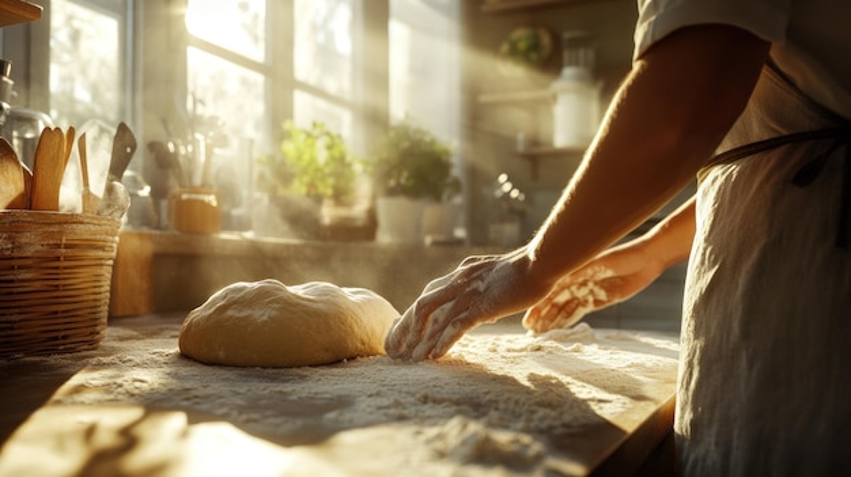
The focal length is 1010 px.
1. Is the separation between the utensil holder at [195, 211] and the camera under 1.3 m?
No
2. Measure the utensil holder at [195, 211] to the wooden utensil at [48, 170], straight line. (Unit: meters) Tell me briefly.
Looks like 0.72 m.
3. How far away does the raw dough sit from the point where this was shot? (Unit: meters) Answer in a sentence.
The raw dough sits about 1.25 m away.
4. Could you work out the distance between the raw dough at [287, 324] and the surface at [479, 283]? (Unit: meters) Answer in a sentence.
I'd say 0.26 m.
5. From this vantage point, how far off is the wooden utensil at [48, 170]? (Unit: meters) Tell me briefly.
About 1.26 m.
